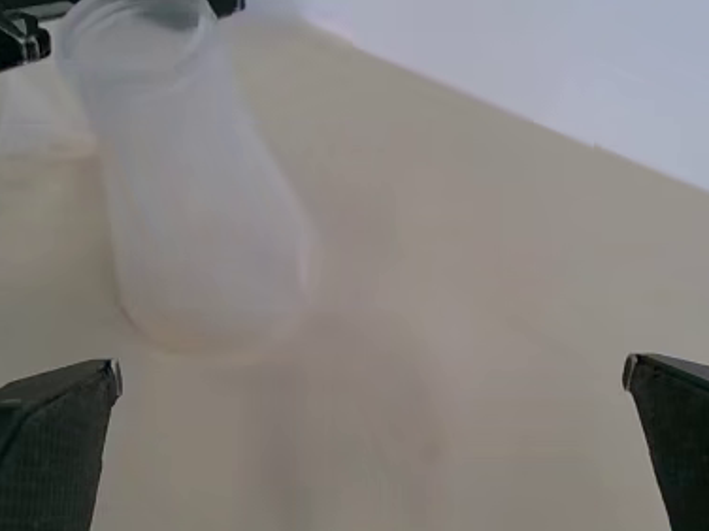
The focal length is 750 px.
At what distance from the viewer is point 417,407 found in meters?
0.286

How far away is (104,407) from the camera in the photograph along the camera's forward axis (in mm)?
92

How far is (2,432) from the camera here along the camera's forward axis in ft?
0.223

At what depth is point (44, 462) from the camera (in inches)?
2.90

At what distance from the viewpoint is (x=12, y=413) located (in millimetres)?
71
